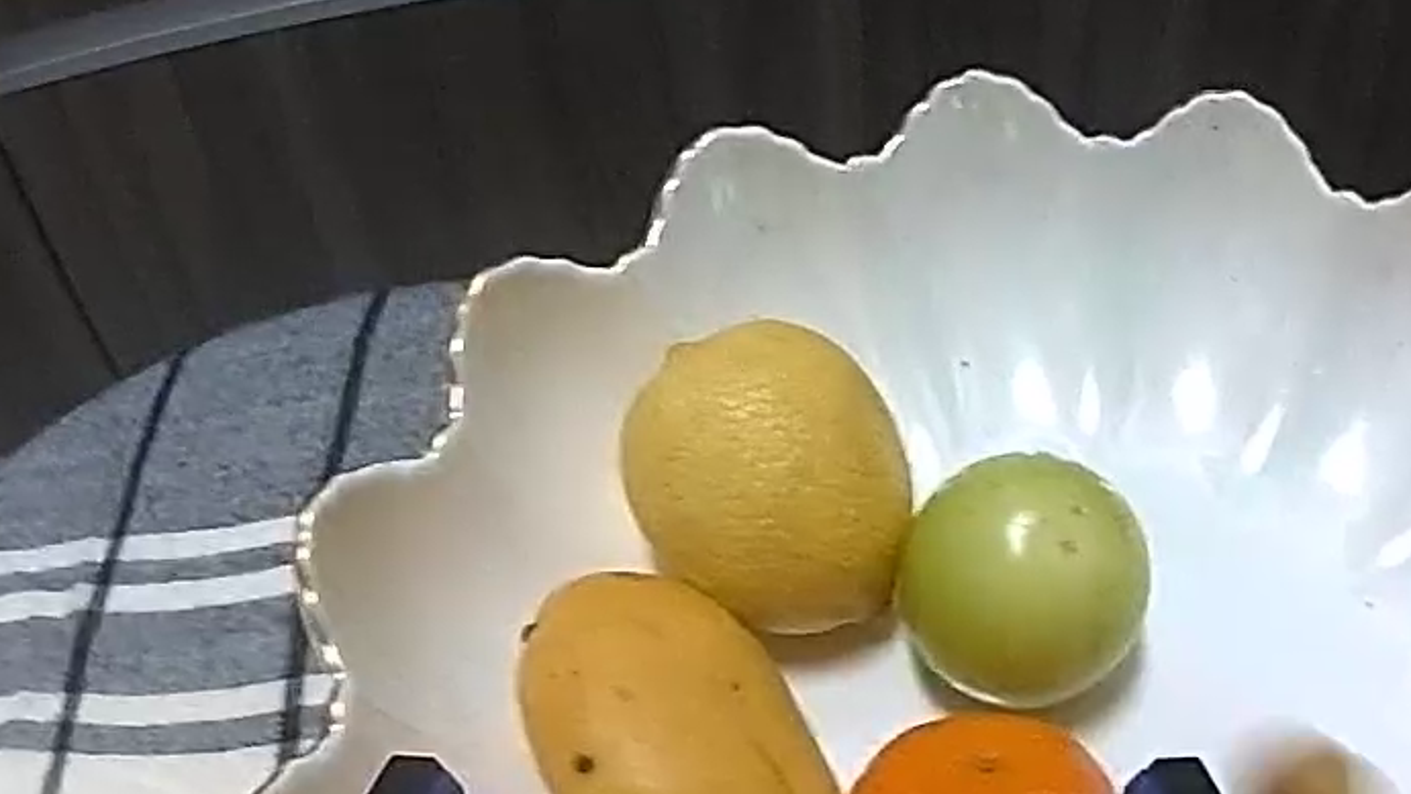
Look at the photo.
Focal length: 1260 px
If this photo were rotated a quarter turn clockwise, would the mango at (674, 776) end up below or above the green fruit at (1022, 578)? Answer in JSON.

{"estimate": "above"}

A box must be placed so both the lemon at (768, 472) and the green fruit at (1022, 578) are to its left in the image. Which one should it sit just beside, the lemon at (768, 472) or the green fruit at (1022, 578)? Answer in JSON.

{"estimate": "the green fruit"}

